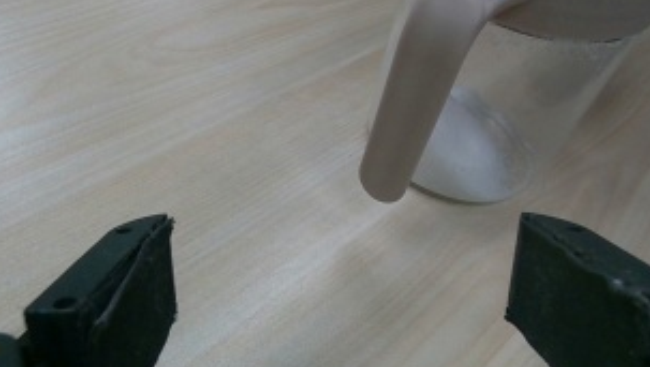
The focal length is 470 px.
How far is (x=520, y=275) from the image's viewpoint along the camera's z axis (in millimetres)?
94

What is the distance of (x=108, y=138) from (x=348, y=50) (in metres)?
0.13

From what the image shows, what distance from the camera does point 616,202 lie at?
205 millimetres

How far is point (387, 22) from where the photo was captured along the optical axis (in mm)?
283

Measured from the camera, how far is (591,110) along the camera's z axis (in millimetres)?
249

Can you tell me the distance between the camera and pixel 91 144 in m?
0.19

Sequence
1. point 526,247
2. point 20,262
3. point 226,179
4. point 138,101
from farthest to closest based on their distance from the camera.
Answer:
point 138,101, point 226,179, point 20,262, point 526,247

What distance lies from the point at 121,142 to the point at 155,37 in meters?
0.08

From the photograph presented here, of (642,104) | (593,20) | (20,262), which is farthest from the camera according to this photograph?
(642,104)

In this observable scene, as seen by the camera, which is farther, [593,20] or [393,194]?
[393,194]

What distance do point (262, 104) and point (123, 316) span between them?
0.519 ft

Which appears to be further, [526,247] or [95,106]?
[95,106]

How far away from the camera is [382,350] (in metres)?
0.15

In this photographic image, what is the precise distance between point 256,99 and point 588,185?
15.5cm

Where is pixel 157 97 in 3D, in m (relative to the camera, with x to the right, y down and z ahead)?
(-0.077, -0.039, 0.213)

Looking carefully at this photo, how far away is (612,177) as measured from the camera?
216 mm

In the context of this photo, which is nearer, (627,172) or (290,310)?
(290,310)

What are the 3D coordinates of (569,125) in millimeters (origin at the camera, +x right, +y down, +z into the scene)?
(90, -21, 176)

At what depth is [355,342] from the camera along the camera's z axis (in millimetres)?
147

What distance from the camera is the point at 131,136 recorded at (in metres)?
0.20

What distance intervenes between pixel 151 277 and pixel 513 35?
119 mm

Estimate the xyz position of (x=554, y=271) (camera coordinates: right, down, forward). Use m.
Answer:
(0.041, 0.016, 0.083)

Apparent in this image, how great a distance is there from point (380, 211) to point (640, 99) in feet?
0.58
